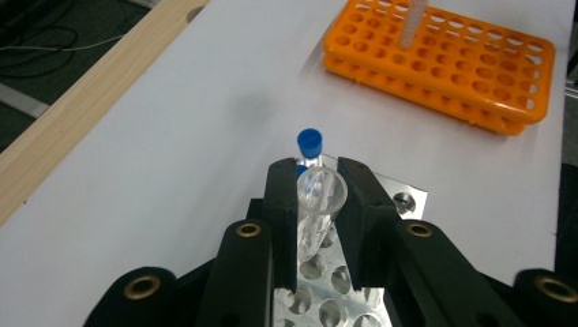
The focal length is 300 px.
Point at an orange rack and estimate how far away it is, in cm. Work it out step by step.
Location: (472, 71)
Edge pixels: (330, 30), (549, 94)
Span in pixels = sqrt((549 - 330)**2 + (94 - 30)**2) = 228 px
True span ~ 24.1 cm
Distance = focal length * true span / span in pixels = 300 * 24.1 / 228 = 31.7 cm
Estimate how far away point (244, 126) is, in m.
0.348
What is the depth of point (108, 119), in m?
0.356
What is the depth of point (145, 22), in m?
0.467
